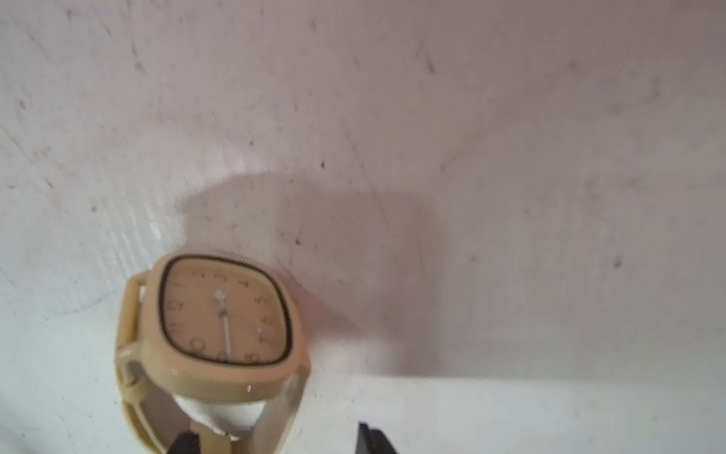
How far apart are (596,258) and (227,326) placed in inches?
3.16

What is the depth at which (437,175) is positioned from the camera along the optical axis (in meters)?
0.090

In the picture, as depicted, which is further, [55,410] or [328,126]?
[55,410]

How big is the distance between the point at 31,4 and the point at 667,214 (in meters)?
0.135

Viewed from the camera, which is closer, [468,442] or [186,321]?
[186,321]

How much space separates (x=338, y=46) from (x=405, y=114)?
0.018 metres

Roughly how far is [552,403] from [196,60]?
119mm

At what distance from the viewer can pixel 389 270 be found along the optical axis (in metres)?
0.101

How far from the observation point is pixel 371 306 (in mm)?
106

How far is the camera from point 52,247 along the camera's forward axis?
0.316 ft

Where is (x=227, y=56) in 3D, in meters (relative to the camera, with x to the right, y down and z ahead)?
(-0.028, -0.032, 0.077)

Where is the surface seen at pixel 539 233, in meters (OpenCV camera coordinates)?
(0.037, 0.001, 0.096)

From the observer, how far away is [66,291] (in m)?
0.103

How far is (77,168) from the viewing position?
0.285ft

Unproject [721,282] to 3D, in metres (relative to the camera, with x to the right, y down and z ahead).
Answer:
(0.073, 0.011, 0.102)

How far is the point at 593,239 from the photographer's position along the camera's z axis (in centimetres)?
9.7

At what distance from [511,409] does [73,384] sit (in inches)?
5.36

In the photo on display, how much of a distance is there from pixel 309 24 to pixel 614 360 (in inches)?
4.04

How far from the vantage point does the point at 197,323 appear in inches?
2.95

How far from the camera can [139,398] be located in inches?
3.22

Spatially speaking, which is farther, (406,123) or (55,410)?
(55,410)
